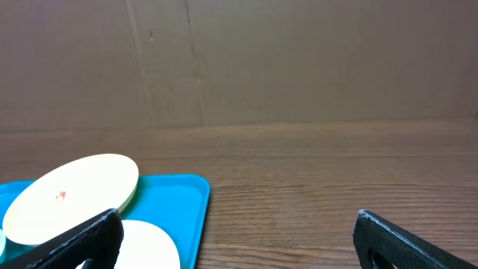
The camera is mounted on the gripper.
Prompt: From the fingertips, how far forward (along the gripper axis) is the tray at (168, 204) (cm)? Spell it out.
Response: twenty-two centimetres

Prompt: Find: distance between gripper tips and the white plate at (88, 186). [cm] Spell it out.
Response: forty-one centimetres

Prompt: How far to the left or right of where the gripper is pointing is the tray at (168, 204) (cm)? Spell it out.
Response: eleven centimetres left

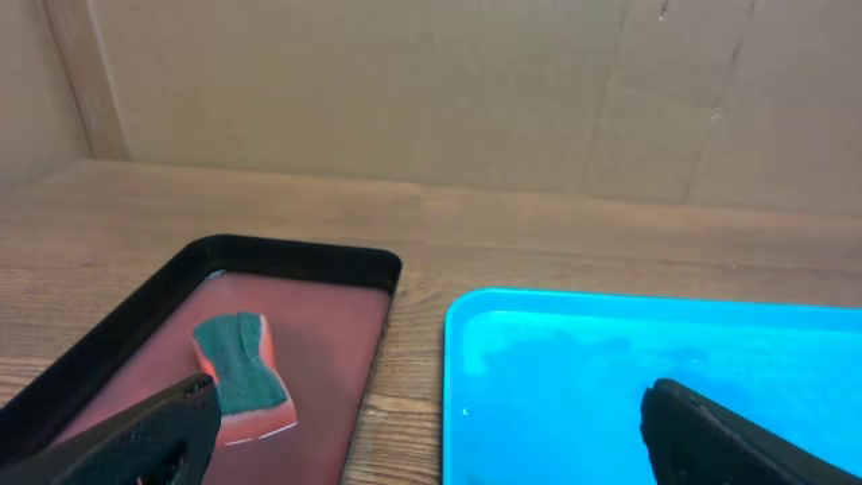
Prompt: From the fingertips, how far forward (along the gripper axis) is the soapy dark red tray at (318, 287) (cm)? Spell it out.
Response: twenty-six centimetres

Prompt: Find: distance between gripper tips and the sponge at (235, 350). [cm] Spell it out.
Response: twenty-three centimetres

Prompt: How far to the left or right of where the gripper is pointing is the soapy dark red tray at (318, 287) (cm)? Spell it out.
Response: ten centimetres left

